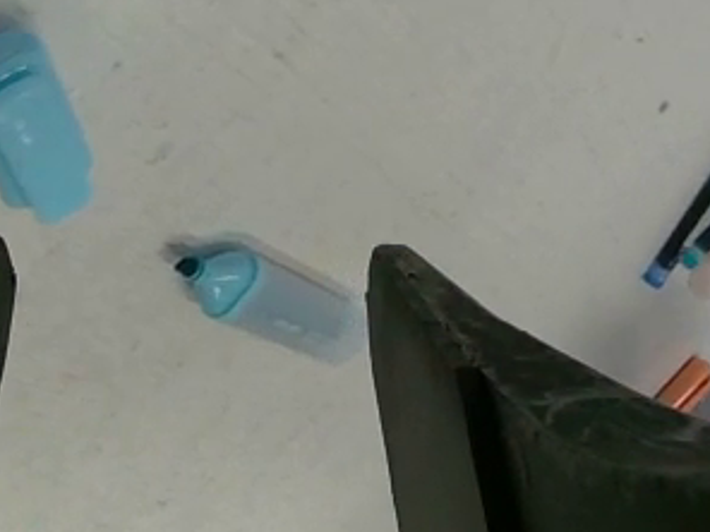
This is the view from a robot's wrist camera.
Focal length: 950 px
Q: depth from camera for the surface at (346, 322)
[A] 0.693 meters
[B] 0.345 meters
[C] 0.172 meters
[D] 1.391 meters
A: [B] 0.345 meters
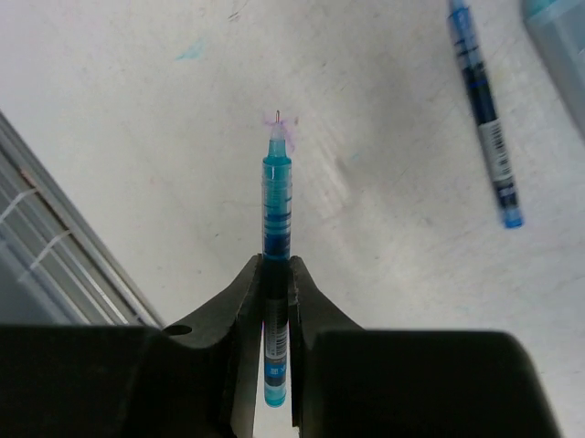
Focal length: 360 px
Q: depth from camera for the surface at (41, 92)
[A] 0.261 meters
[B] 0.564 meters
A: [A] 0.261 meters
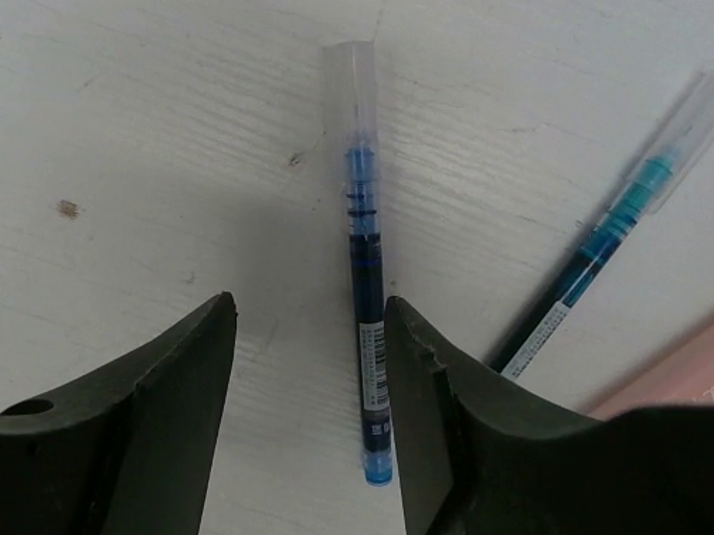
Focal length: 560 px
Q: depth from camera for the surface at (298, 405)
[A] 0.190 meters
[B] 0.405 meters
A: [A] 0.190 meters
